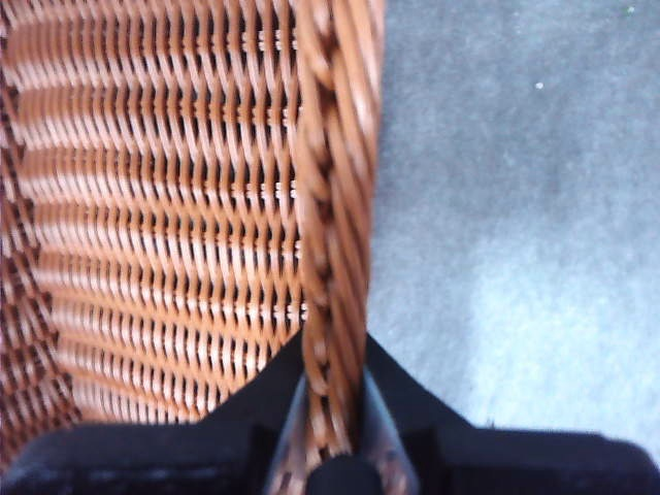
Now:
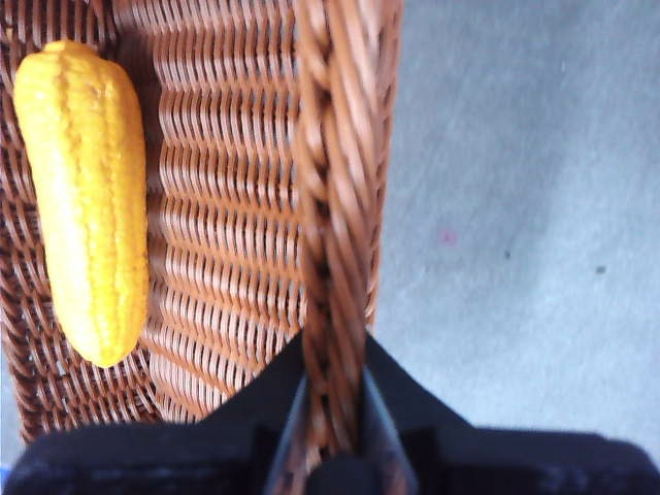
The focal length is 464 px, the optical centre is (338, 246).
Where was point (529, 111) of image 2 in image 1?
[484, 180]
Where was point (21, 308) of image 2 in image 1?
out of view
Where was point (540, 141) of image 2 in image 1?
[517, 233]
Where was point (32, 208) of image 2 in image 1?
out of view
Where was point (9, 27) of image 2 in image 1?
out of view
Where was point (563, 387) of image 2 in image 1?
out of view
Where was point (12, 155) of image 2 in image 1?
out of view
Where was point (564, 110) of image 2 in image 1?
[556, 170]
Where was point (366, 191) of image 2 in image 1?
moved
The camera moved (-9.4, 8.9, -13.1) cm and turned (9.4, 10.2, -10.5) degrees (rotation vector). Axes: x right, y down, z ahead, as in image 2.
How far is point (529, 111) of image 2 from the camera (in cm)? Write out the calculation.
Match in image 1: (484, 180)
Lens distortion: small
With the camera's turn undone = (484, 180) rotated by (-9.4, -10.2, 10.5) degrees = (399, 276)
Parallax in y = 276 - 111 = 165 px
Pixels from centre = 276 - 246 = 30 px
Depth = (focal length × move down - pixels from centre × move ahead) / parallax = (464 × 8.9 - 30 × (-13.1)) / 165 = (4129.6 - (-393)) / 165 = 4522.6 / 165 = 27.4 cm
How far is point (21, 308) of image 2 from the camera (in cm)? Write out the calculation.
Match in image 1: out of view, so can't triangulate
Depth ≈ 21.9 cm
